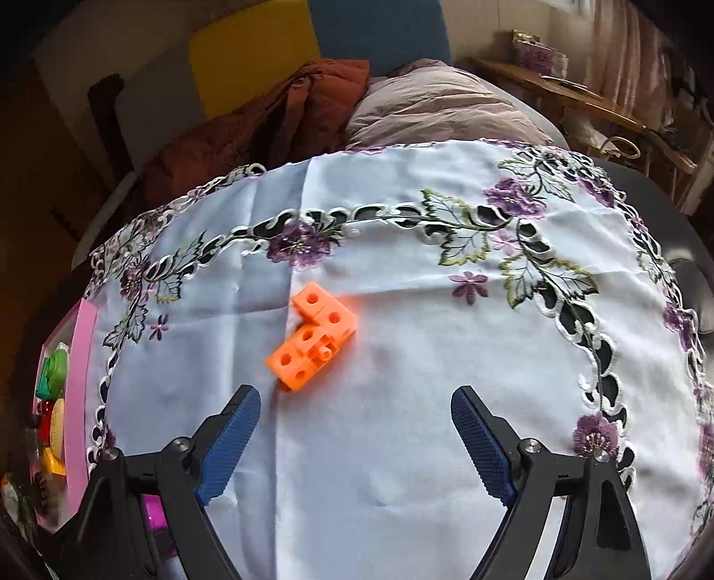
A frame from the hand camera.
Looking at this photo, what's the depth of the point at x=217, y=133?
51.8 centimeters or so.
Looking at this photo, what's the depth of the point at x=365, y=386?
16.4 centimeters or so.
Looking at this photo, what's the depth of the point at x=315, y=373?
17.2 centimeters or so.
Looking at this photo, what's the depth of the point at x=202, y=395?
17.3 centimeters or so.
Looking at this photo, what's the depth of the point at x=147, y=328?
21.2 centimeters or so.
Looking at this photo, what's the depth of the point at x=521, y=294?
17.5 centimeters or so.
